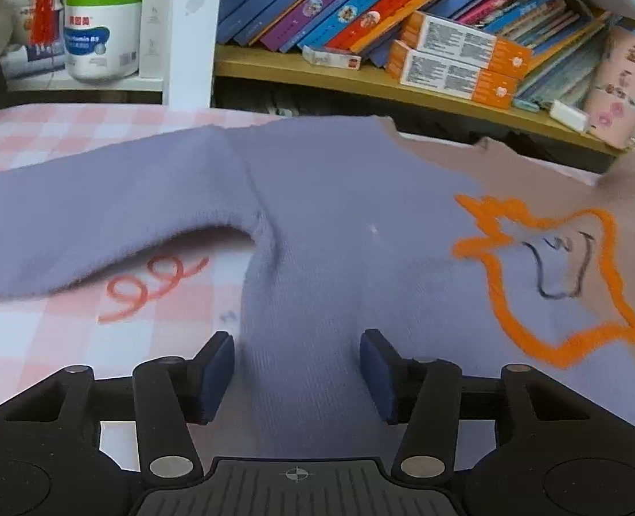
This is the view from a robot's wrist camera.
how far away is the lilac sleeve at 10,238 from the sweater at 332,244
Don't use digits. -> Seventeen centimetres.
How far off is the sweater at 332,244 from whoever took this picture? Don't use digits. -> Twenty-one centimetres.
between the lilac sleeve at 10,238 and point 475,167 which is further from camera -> Point 475,167.
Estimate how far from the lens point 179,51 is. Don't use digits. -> Thirty-two centimetres.
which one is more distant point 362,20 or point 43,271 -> Point 362,20.
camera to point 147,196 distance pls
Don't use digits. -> Twenty-two centimetres.
